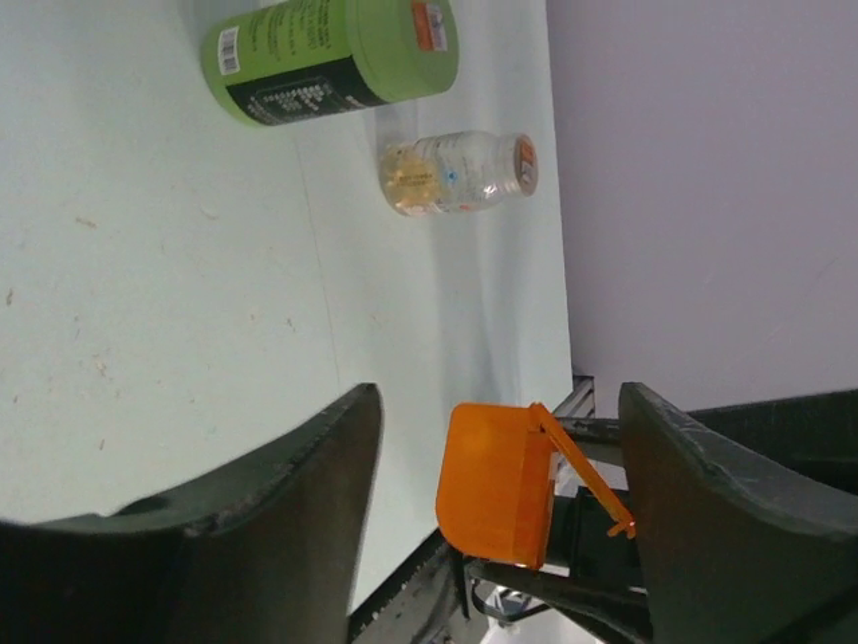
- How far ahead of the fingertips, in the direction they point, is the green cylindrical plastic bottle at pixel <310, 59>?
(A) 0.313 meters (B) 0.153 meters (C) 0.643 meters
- B
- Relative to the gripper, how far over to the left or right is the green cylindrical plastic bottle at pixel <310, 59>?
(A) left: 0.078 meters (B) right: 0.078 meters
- A
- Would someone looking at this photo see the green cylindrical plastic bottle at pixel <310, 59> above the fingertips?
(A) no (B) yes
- B
